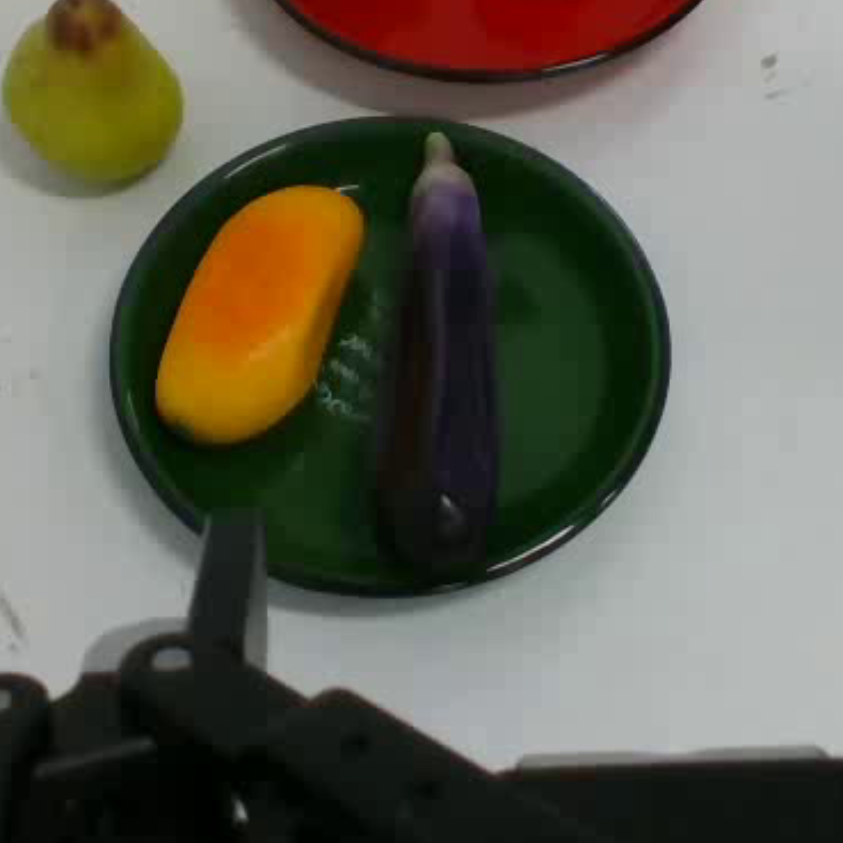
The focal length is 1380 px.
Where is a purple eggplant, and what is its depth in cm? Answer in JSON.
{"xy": [444, 357], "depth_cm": 52.5}
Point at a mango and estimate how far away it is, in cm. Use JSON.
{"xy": [266, 309], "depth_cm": 53.5}
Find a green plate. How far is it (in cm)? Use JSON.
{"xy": [583, 323], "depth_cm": 57.5}
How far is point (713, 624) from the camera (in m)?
0.515
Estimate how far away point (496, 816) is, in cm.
10.1
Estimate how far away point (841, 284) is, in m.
0.586
